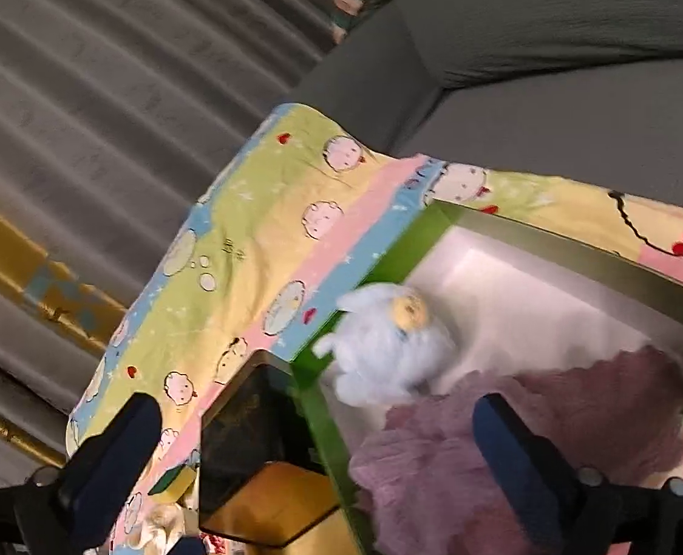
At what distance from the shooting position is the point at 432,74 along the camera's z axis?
656 millimetres

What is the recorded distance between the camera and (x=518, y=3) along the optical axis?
0.379 m

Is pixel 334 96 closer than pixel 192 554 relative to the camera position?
No

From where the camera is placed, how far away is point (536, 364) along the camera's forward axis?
0.230 meters

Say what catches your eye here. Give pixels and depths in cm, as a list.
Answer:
- green open box (319,428): 25.1 cm
- pale blue plush toy (391,349): 24.2 cm
- purple cloth (452,476): 15.6 cm
- cartoon-print blanket (246,234): 66.0 cm

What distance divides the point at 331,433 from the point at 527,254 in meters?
0.193

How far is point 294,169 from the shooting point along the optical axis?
65.5 cm

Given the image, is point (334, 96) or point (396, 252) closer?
point (396, 252)

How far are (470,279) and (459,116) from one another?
15.18 inches

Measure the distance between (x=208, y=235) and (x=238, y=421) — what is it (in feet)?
1.571

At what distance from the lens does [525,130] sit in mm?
416

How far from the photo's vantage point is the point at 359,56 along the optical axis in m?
0.701

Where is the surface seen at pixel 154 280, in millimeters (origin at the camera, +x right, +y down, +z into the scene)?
(-407, 4, 743)

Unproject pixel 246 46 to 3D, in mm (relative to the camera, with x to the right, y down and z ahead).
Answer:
(-290, -741, 997)

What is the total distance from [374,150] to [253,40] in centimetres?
71.1

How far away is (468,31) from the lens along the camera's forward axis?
0.491m

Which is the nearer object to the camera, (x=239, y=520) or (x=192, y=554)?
(x=192, y=554)

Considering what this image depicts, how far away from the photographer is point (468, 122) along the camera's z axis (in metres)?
0.542
